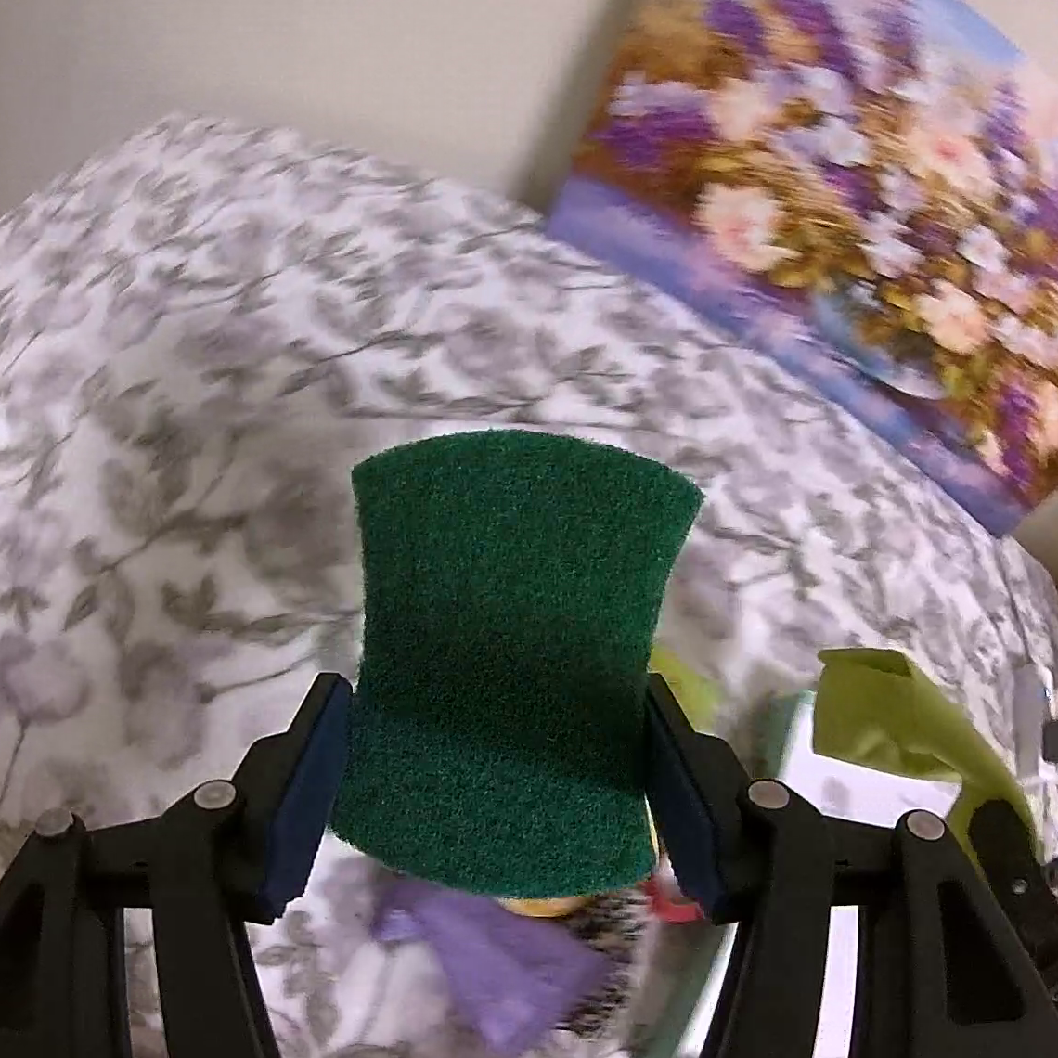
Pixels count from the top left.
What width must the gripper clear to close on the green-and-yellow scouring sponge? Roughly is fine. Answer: About 6cm, judging by the image.
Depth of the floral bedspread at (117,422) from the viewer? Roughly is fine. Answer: Approximately 28cm.
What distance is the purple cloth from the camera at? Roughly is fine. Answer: The camera is 17cm from the purple cloth.
